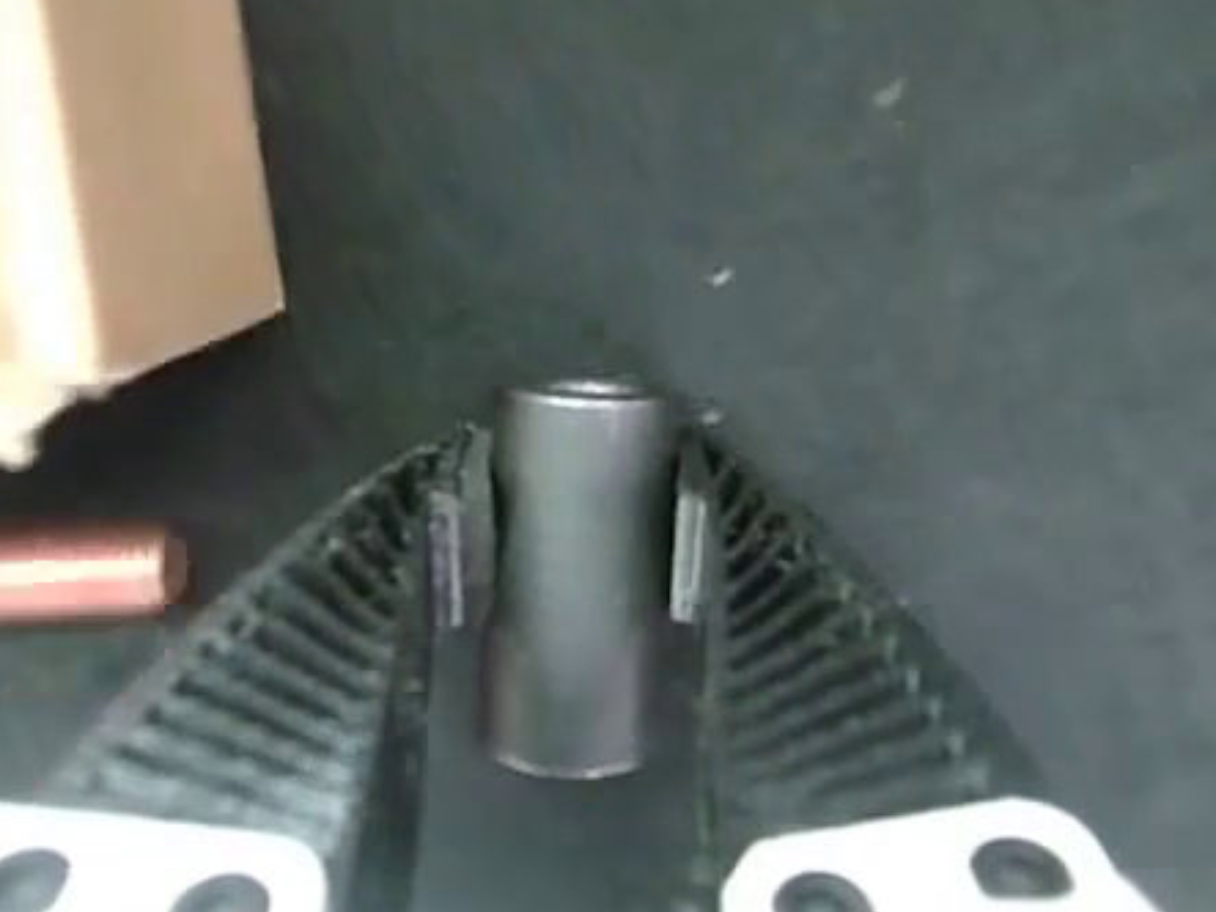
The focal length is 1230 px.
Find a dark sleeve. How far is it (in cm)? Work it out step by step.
Pixel: (569, 570)
Endpoints: (580, 779), (585, 378)
Size in the image = √((585 - 580)² + (779 - 378)²) = 401 px
Actual size ≈ 4.1 cm
Distance from the camera = focal length · actual size / size in the image = 1230 · 4.1 / 401 = 12.6 cm
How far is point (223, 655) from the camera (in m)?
0.095
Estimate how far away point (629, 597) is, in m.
0.125
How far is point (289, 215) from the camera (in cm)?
13.4
